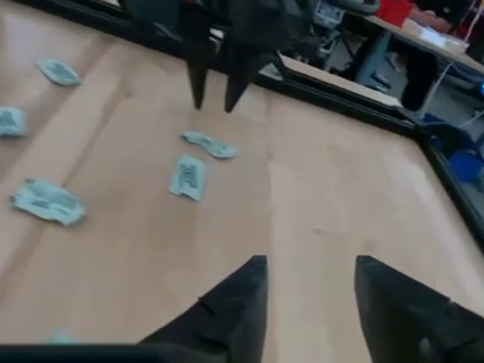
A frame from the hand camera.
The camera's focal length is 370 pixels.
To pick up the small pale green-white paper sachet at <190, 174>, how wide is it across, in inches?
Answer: 1.2 inches
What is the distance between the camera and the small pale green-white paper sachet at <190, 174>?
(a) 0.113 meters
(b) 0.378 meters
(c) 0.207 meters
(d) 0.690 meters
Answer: b
